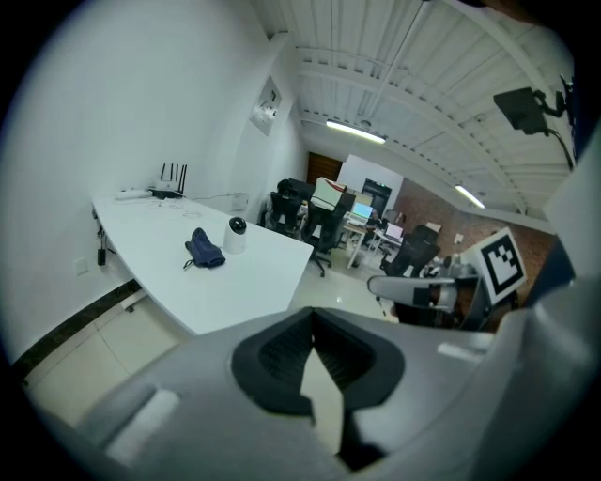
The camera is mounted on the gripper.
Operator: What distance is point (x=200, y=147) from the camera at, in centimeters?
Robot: Around 89.7 cm
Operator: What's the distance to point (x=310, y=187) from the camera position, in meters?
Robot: Around 2.901 m
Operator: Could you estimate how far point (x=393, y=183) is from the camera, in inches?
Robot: Around 161.2 in
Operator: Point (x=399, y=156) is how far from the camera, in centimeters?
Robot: Around 293.5 cm
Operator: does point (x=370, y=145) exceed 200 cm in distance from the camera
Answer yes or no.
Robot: Yes
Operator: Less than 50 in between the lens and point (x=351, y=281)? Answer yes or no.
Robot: No
